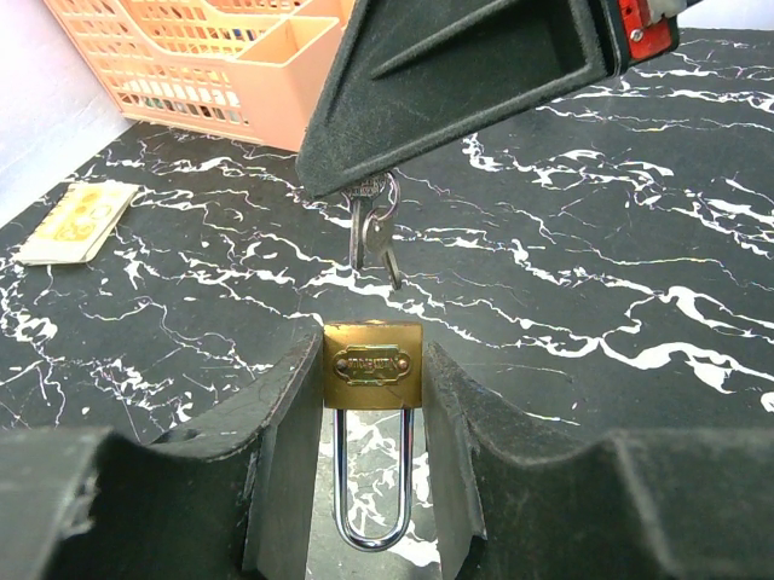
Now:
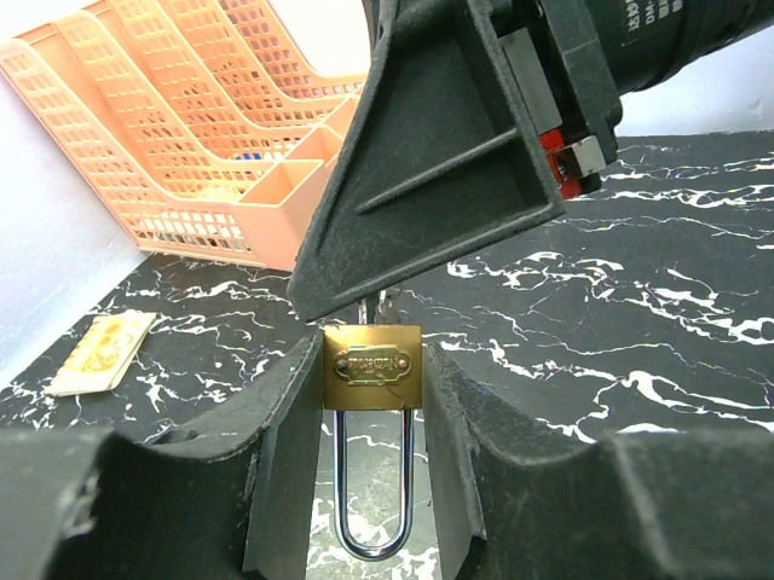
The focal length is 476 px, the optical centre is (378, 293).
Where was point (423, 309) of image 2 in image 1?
[439, 201]
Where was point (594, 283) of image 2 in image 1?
[638, 188]
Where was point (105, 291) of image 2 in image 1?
[84, 159]
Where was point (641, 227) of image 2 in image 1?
[700, 131]
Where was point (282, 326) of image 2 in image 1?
[278, 208]
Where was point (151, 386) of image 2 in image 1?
[130, 261]
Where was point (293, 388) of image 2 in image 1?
on the gripper
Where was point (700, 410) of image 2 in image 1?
[747, 333]
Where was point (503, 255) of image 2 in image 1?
[536, 150]
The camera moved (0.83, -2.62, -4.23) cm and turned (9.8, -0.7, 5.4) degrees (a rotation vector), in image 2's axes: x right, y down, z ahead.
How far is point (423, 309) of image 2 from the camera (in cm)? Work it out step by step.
Same point in image 1: (439, 201)
Lens distortion: small
Without the rotation = (439, 201) rotated by (-9.8, 0.7, -5.4) degrees = (439, 278)
Shift in y = 278 - 309 = -31 px
Pixels from centre = 278 - 293 = -15 px
Depth = (focal length · move down - pixels from centre · move ahead) / shift = (476 · (-2.62) - (-15) · (-4.23)) / (-31) = (-1247.12 - 63.45) / (-31) = -1310.57 / (-31) = 42.3 cm
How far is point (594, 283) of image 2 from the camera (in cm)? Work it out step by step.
Same point in image 1: (638, 188)
Lens distortion: small
Without the rotation = (638, 188) rotated by (-9.8, 0.7, -5.4) degrees = (631, 247)
Shift in x = 631 - 594 = 37 px
Pixels from centre = 631 - 378 = 253 px
Depth = (focal length · move right - pixels from centre · move ahead) / shift = (476 · 0.83 - 253 · (-4.23)) / 37 = (395.08 - (-1070.19)) / 37 = 1465.27 / 37 = 39.6 cm
